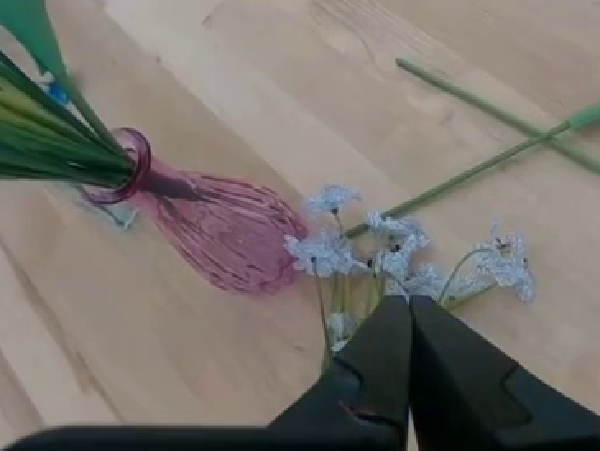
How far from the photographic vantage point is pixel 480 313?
0.294 metres

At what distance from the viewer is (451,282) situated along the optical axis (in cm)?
27.7

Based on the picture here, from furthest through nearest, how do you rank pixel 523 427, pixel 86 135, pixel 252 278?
pixel 252 278, pixel 86 135, pixel 523 427

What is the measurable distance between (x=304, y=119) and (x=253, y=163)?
0.048 metres

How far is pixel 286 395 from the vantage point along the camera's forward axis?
0.325 m

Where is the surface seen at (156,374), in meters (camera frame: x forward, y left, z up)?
(0.363, 0.093, -0.098)

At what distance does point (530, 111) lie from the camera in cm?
31.5

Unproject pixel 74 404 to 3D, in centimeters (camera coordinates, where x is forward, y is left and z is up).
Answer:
(37.9, 15.1, -12.1)

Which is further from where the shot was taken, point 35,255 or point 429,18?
point 35,255

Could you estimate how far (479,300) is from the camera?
0.297 meters

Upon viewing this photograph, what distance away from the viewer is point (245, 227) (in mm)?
297

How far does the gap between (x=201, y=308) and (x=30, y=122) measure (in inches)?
7.30

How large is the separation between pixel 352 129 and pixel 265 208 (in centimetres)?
9.2

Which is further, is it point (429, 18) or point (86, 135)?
point (429, 18)

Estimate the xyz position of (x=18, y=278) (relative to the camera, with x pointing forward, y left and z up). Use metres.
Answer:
(0.430, 0.212, -0.041)

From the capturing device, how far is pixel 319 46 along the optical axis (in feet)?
1.271

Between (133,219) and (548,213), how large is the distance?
11.31 inches

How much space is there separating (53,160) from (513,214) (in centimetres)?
23.8

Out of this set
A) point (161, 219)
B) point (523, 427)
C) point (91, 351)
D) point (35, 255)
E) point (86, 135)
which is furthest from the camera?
point (35, 255)

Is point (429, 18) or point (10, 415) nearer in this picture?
point (429, 18)

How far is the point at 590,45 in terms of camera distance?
0.312 meters

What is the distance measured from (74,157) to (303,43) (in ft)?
0.743

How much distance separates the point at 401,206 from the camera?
12.92 inches
